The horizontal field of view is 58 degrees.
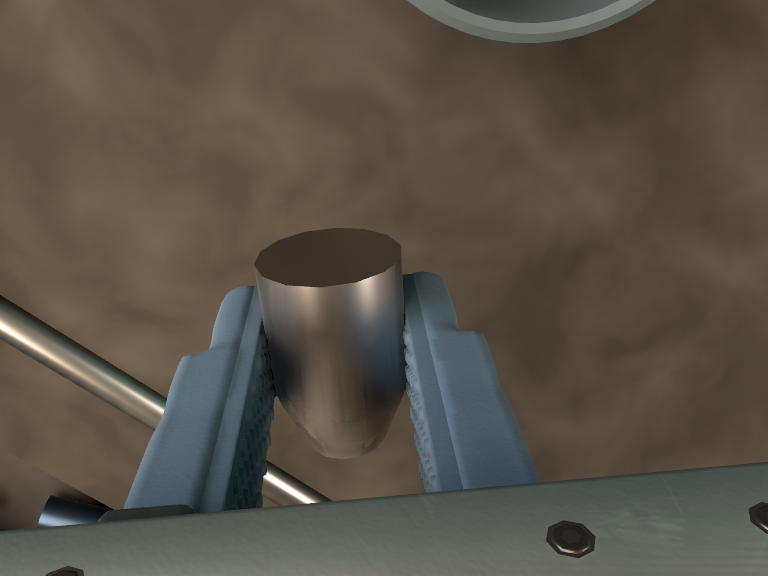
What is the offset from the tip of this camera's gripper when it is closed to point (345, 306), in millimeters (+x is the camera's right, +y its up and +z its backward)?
(4, 3, 33)

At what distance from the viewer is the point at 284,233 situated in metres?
0.263

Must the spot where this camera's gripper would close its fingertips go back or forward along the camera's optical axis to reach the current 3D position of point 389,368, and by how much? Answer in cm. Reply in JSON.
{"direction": "back", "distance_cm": 2.2}

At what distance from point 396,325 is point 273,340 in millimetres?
25

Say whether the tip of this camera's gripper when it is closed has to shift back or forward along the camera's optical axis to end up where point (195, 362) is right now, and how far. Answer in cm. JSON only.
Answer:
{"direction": "back", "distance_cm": 3.5}

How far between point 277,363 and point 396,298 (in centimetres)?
2.8

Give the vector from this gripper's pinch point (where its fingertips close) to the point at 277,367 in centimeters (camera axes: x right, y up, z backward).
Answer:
(-1.1, -0.9, 2.2)

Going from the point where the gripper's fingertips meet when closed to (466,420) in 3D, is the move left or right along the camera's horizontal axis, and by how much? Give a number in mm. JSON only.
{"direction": "right", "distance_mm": 24}

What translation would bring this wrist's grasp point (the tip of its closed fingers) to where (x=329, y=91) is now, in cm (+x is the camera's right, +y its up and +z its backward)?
(-0.8, 7.5, -7.8)

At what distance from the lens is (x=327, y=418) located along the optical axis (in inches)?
5.54

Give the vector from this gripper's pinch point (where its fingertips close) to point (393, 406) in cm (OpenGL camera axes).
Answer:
(1.3, -1.8, 1.6)

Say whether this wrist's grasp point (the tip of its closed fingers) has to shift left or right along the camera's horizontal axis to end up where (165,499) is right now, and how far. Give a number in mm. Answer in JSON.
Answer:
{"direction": "left", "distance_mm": 19}

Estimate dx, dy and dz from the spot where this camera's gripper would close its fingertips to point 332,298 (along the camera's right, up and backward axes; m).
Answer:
(0.001, 0.005, 0.035)

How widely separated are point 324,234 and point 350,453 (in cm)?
4.8

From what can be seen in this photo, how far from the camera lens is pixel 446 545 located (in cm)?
6.9

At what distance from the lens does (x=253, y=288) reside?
0.156 metres

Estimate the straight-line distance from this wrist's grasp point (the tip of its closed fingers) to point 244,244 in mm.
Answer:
112

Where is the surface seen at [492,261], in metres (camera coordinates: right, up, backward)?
(0.043, 0.010, -0.273)

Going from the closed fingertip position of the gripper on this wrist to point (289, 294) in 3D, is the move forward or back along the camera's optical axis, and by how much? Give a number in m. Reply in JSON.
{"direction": "back", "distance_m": 0.034}

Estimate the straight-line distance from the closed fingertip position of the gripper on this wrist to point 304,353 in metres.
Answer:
0.029
